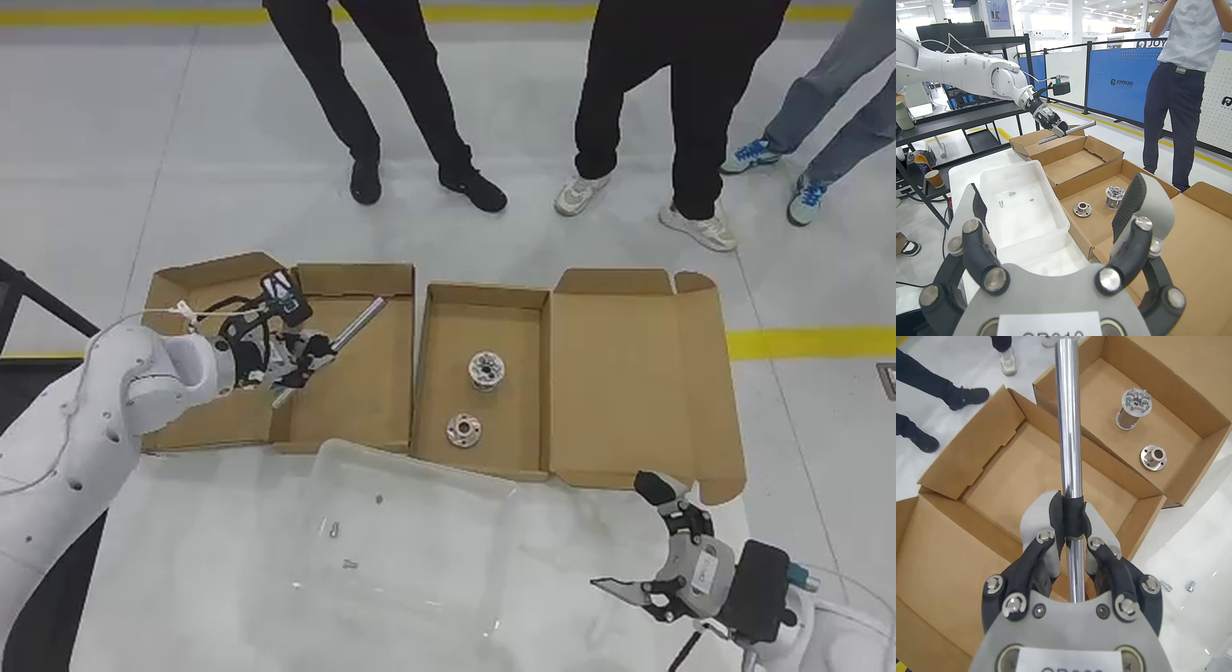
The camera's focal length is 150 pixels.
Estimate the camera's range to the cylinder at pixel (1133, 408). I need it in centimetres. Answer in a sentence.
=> By my estimate, the cylinder at pixel (1133, 408) is 27.8 cm from the camera.
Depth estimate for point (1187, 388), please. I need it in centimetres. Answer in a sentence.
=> Measured from the camera, point (1187, 388) is 27.3 cm away.
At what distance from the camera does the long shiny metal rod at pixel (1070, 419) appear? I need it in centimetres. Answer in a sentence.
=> From the viewpoint of this photo, the long shiny metal rod at pixel (1070, 419) is 10.9 cm away.
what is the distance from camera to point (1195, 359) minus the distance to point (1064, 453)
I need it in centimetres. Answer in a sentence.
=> Behind point (1064, 453), at a greater camera distance, sits point (1195, 359), by 15.6 cm.
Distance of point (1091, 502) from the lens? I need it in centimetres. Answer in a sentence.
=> In camera coordinates, point (1091, 502) has a depth of 30.3 cm.
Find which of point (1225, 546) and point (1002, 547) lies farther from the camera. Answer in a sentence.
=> Checking point (1225, 546) against point (1002, 547), the farther from the camera turns out to be point (1225, 546).
